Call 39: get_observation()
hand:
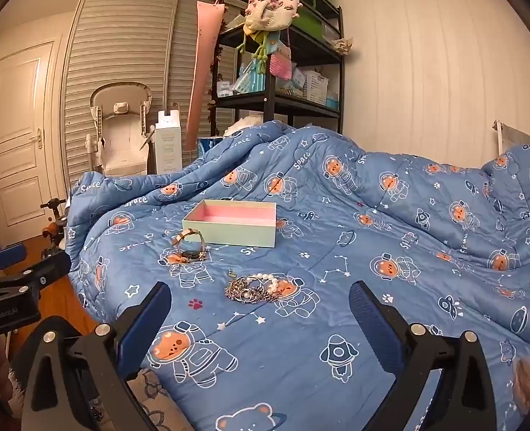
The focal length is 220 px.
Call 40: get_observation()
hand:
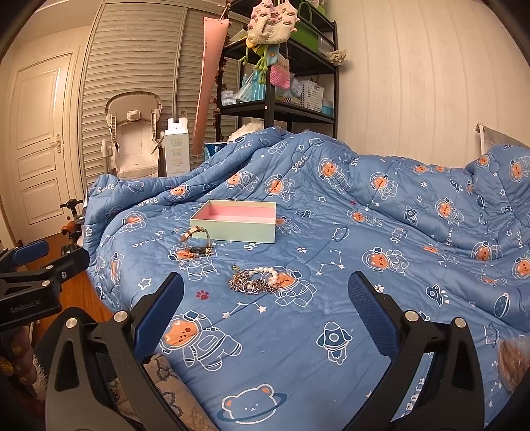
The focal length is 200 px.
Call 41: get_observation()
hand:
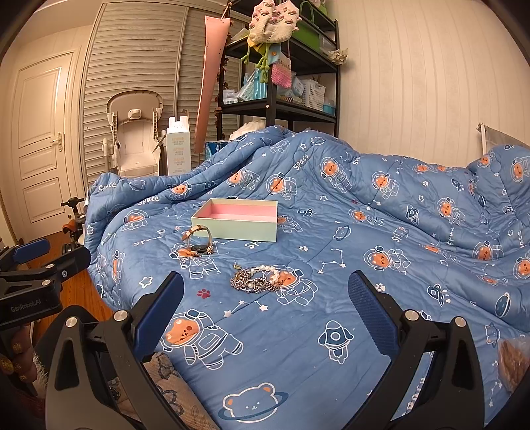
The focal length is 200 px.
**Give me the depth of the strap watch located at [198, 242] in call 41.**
Around 44.4 centimeters.

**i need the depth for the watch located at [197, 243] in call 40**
The watch located at [197, 243] in call 40 sits about 44.4 centimeters away.

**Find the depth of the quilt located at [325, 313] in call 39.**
Roughly 29.0 centimeters from the viewpoint.

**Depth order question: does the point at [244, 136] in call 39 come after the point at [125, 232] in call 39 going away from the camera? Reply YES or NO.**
YES.

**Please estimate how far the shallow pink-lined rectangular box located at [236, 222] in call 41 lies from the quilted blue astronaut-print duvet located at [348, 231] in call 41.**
Looks like 27.7 centimeters.

